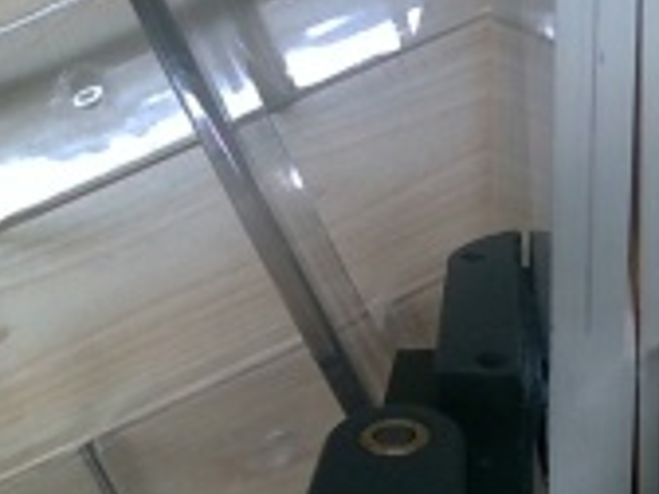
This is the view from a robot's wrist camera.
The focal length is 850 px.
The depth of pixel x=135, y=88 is 0.221 m.
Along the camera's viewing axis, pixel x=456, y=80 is 0.215 m out.
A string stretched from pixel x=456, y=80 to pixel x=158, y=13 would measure 0.136 m.
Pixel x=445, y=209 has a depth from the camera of 0.217 m.
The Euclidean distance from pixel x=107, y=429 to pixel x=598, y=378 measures 0.169 m.
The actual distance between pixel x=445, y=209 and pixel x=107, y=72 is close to 0.088 m.
